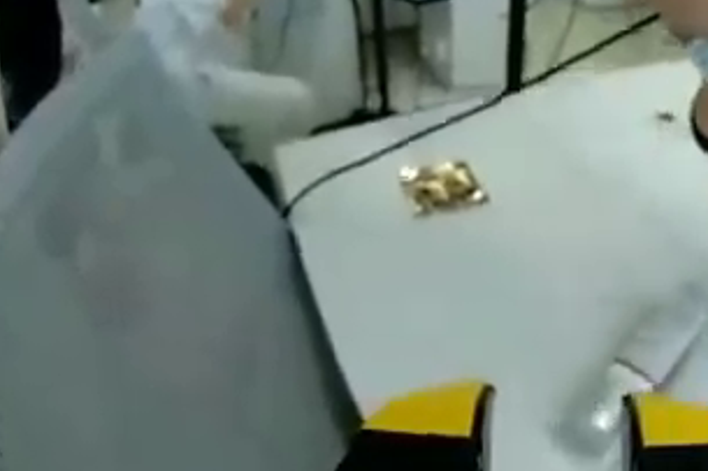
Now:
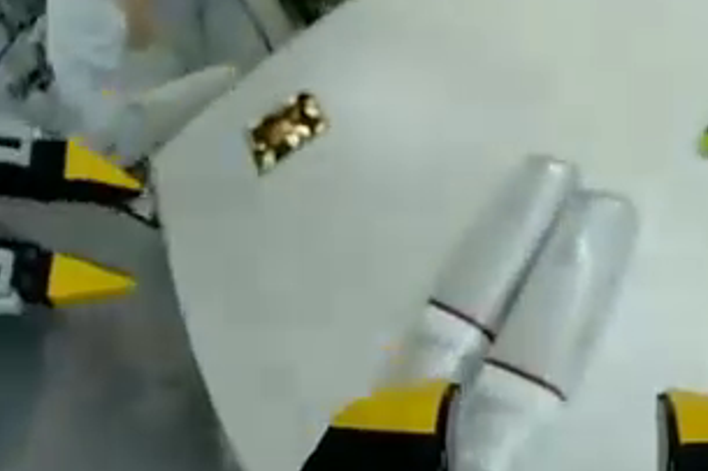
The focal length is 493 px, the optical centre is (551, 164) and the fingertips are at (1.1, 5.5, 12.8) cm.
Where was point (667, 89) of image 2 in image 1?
out of view
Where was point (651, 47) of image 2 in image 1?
out of view
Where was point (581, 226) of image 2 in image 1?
[691, 344]
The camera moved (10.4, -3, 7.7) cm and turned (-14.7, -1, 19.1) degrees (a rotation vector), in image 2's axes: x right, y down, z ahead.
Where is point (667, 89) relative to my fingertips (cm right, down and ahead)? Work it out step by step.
In image 1: out of view, so can't triangulate
Depth ≈ 27.6 cm
Right of the camera ≈ 6.7 cm
Down from the camera ≈ -4.4 cm
Offset = (right, down, depth) - fingertips = (6.7, -4.4, 27.6) - (1.1, 5.5, 12.8) = (5.6, -9.9, 14.8) cm
Between the fingers? no
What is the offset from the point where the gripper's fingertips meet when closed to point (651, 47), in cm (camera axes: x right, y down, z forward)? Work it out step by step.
In image 1: out of view, so can't triangulate
Depth ≈ 30.4 cm
Right of the camera ≈ 6.4 cm
Down from the camera ≈ -7.5 cm
Offset = (right, down, depth) - fingertips = (6.4, -7.5, 30.4) - (1.1, 5.5, 12.8) = (5.3, -13.0, 17.6) cm
Between the fingers? no
